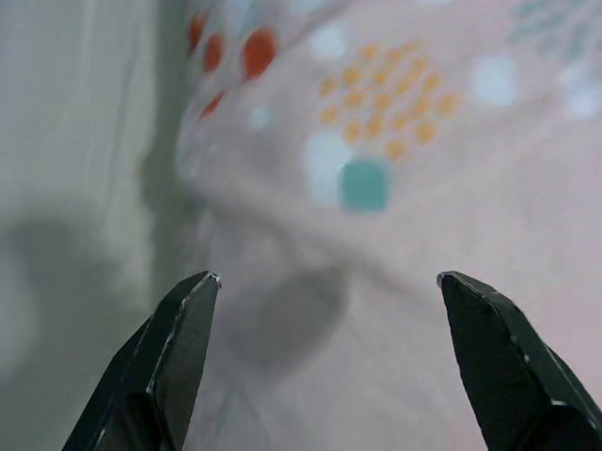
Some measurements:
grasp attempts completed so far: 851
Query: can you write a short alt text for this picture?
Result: two dark gripper fingers reach over pale fabric with a colorful spotted pattern.
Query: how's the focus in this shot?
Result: the background is quite blurry, while the gripper fingers look sharper.
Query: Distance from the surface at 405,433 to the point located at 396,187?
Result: Around 92 millimeters.
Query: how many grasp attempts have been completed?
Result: 851 grasp attempts
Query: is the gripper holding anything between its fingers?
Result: no, there's nothing held between the fingers.
